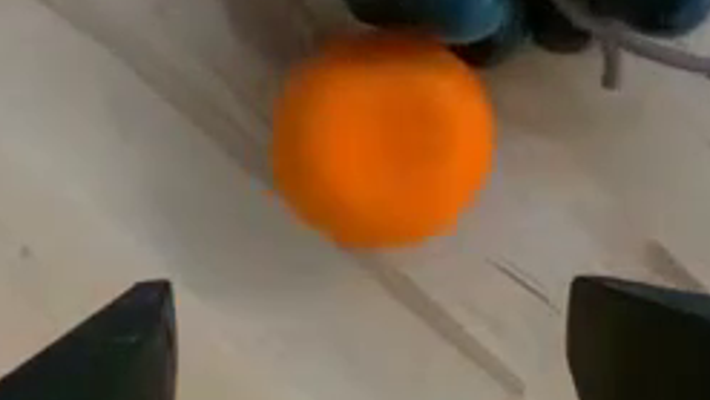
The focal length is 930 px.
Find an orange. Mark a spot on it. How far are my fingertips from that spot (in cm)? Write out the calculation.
Where the fingertips would meet: at (382, 317), depth ≈ 10.9 cm
Orange: at (383, 125), depth ≈ 17.0 cm
Ahead = object depth − fingertip depth = 17.0 − 10.9 = 6.1 cm
Right of the fingertips ≈ 0.6 cm
Down from the fingertips ≈ -2.5 cm
Total distance = √(ahead² + right² + down²) = √(6.1² + 0.6² + (-2.5)²) = 6.6 cm
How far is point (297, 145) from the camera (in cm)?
17.6
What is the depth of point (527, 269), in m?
0.197
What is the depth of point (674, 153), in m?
0.190
